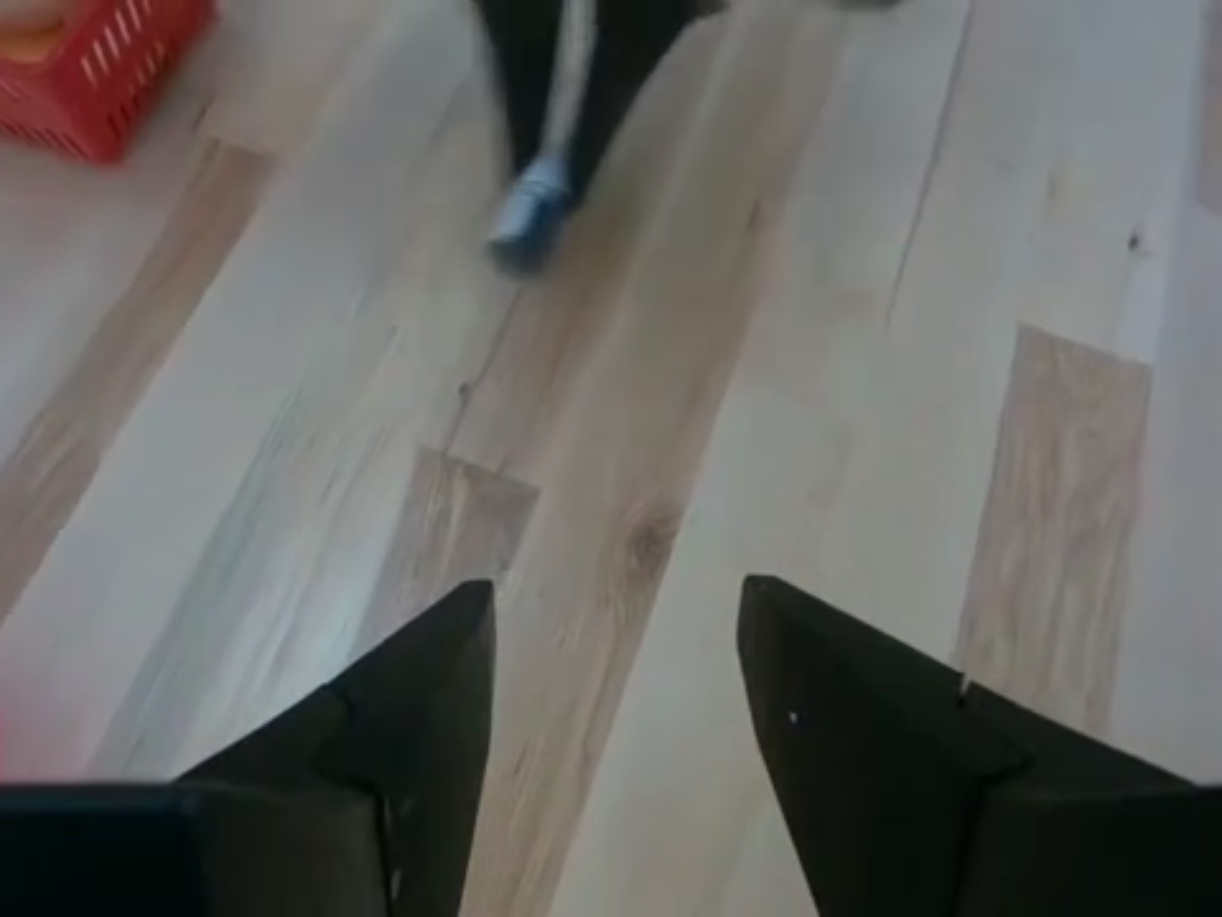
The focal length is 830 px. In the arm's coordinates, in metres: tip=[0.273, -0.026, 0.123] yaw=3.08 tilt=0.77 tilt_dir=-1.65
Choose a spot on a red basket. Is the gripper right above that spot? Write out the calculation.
Red basket: at (70, 103)
Going straight down, the gripper lands at: (580, 731)
Gap right in the image: about -0.165 m
Gap up in the image: about 0.187 m
Image right, in the arm's axes = (cos(yaw), sin(yaw)) = (cos(3.08), sin(3.08)) = (-0.998, 0.062)
Image up, in the arm's axes = (-sin(yaw), cos(yaw)) = (-0.062, -0.998)
Move = gap right * image right + gap up * image up = -0.165 * (-0.998, 0.062) + 0.187 * (-0.062, -0.998) = (0.153, -0.197) m
New position = tip + move = (0.273, -0.026) + (0.153, -0.197) = (0.426, -0.223) m
Distance to move = sqrt(0.153^2 + (-0.197)^2) = 0.249 m
Lined up (within 0.02 m)? 0.249 >= 0.02, so no
